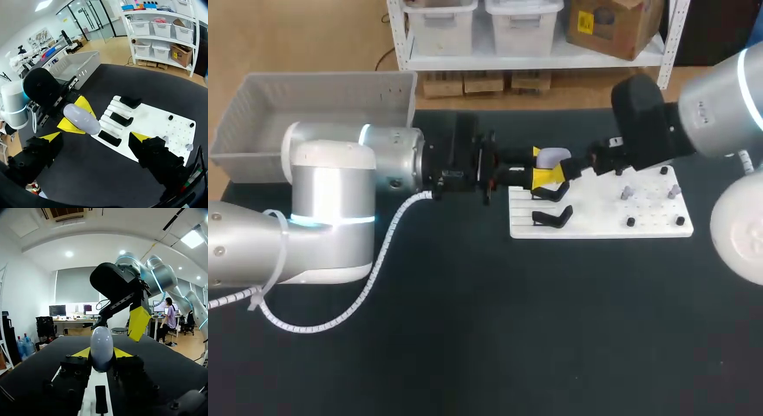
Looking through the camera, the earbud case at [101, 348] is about 0.1 metres away.
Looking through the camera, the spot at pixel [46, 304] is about 2.7 metres away.
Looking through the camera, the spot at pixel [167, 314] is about 1.7 metres away.
